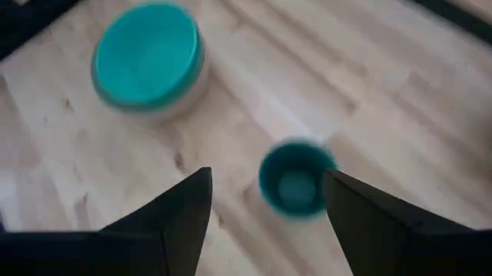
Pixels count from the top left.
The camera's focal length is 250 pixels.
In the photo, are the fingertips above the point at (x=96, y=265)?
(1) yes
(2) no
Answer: 1
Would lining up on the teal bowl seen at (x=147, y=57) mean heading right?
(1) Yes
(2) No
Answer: 2
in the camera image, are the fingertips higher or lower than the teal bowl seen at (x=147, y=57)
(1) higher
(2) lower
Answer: 2
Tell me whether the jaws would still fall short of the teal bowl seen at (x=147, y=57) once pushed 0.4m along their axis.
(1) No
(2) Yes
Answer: 1
